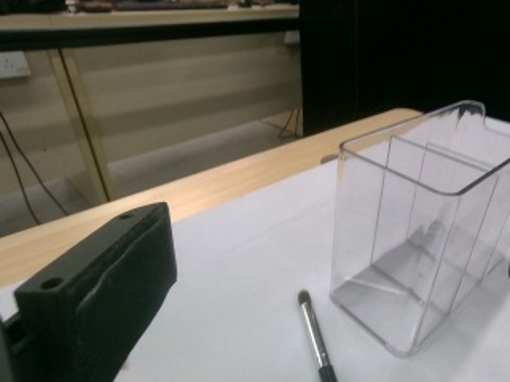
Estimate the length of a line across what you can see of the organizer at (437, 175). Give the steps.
True size ≈ 15.3 cm
Opposite edges: (335, 303), (487, 127)
Size in pixels = √((487 − 335)² + (303 − 127)²) = 233 px
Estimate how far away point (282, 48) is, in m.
1.695
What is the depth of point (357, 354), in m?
0.181
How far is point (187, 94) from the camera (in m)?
1.450
